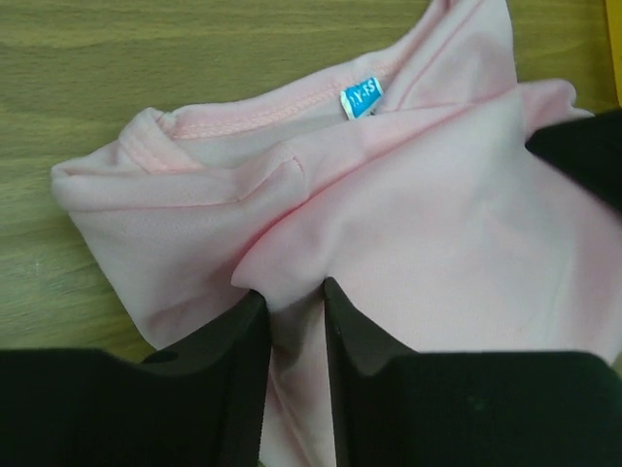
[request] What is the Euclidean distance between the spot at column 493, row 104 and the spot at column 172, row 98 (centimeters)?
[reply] They're about 15.7 centimeters apart.
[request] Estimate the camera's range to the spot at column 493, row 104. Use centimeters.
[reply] 19.7 centimeters from the camera.
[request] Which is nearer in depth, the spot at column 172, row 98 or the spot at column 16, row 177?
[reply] The closer one is the spot at column 16, row 177.
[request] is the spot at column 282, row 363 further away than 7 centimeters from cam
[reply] yes
